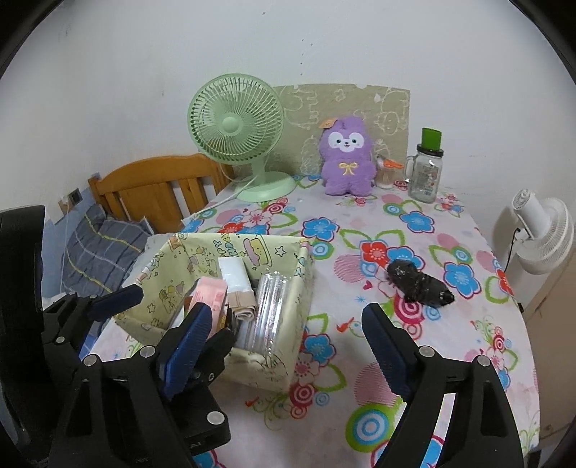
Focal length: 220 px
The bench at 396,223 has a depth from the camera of 43 cm.
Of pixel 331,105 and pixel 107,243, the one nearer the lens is pixel 331,105.
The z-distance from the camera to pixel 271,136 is 44 cm.
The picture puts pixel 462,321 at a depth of 23 cm.
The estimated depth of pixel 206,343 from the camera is 11 cm.
